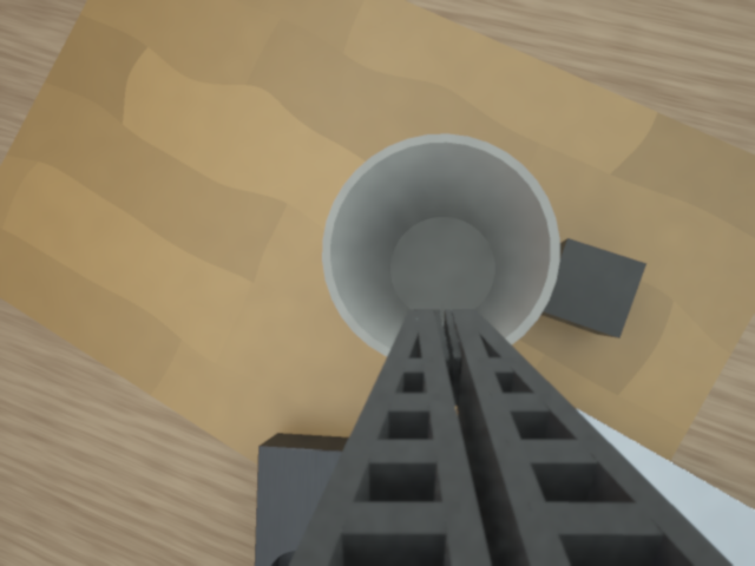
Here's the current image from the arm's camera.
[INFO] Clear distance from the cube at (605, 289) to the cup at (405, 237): 1.3 cm
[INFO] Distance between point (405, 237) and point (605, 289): 9.5 cm
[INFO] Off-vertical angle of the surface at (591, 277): 90 deg
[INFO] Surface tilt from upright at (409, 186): 9 deg
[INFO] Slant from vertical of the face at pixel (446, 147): 11 deg
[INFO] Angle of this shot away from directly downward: 9 deg
